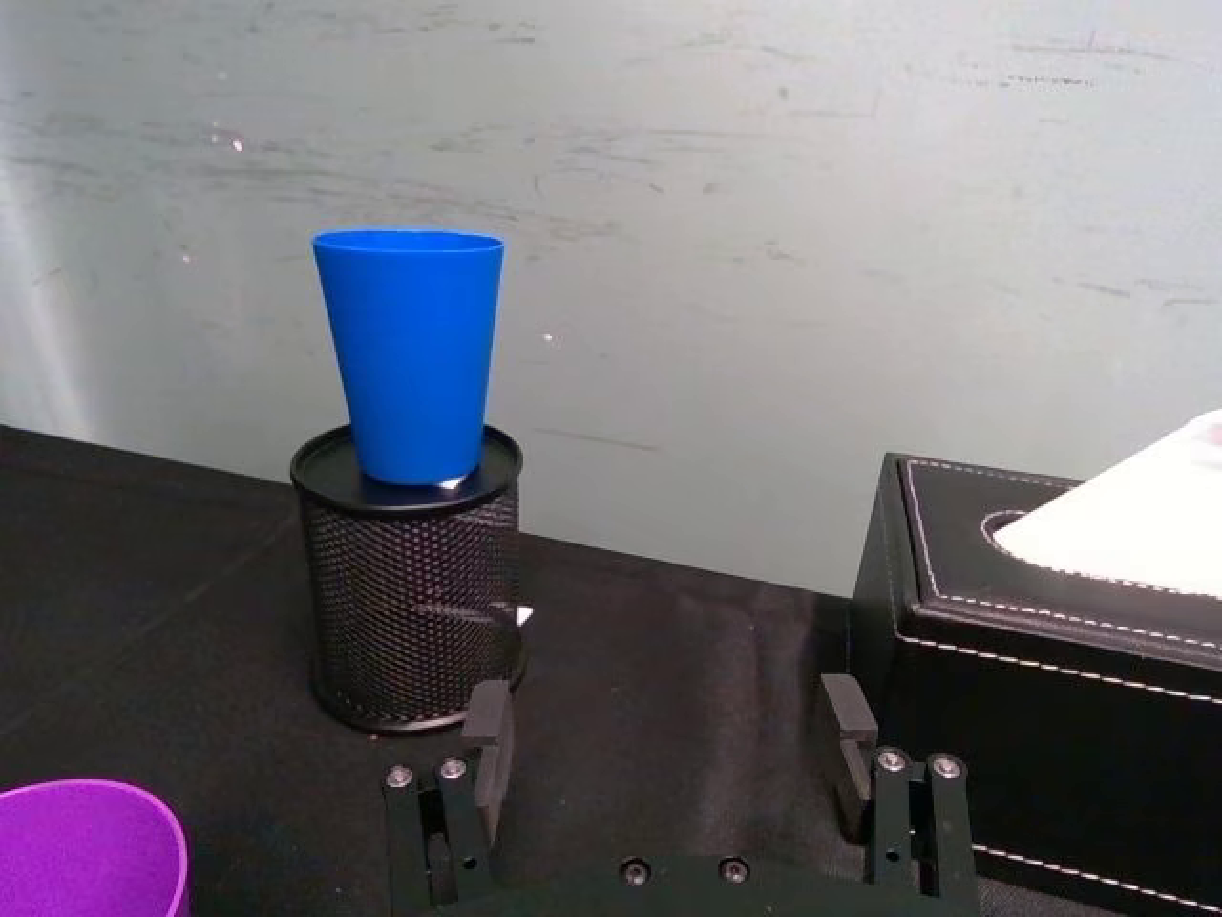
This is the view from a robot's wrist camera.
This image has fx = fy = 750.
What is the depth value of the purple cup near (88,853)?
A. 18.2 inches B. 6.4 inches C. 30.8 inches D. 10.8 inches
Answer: B
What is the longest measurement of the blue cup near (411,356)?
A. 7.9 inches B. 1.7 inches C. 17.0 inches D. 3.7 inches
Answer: D
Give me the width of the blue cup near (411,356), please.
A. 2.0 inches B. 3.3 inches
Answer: A
